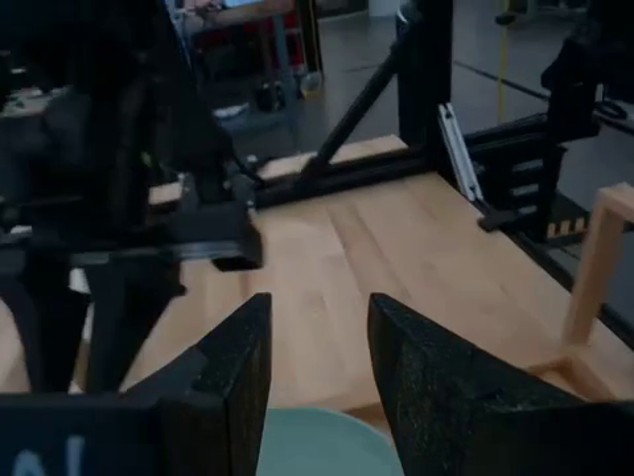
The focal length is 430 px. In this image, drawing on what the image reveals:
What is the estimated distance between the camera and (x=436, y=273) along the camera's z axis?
515 mm

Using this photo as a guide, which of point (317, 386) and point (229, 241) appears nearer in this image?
point (229, 241)

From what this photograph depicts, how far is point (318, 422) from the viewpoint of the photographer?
30.9 cm

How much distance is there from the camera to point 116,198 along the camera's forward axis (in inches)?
7.69

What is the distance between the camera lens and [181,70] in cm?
53.8

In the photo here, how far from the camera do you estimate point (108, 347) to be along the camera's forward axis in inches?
7.71

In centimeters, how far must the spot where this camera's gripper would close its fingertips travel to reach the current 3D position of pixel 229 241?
9.3

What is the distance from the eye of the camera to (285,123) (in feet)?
11.189

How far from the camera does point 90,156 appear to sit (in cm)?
17.6

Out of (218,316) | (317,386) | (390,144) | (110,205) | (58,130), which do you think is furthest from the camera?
(390,144)

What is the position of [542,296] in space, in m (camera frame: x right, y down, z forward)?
(0.233, 0.061, 0.458)

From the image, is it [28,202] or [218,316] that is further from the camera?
[218,316]

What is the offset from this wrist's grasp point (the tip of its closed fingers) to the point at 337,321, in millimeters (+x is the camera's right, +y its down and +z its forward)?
(19, 71, 354)

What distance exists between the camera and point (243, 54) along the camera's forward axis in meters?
3.572

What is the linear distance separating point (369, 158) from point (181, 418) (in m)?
0.764

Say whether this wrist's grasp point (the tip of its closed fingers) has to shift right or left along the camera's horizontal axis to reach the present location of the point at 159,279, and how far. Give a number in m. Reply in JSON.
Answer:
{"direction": "left", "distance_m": 0.084}

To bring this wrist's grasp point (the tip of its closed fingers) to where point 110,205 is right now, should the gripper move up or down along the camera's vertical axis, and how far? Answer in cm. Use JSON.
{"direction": "up", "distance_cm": 3.5}

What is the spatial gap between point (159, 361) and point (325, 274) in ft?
0.720

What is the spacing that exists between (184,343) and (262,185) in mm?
345

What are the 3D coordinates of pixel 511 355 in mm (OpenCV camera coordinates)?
(177, 107, 401)

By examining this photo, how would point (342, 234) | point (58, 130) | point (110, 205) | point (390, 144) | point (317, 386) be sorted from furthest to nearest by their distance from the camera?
point (390, 144) > point (342, 234) > point (317, 386) > point (110, 205) > point (58, 130)

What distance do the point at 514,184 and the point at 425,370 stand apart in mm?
787

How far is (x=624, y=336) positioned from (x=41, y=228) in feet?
1.550

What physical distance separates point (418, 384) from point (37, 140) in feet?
0.539

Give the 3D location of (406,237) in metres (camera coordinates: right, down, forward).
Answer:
(0.119, -0.001, 0.586)

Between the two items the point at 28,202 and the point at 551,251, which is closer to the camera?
the point at 28,202

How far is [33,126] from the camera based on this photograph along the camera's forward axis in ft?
0.522
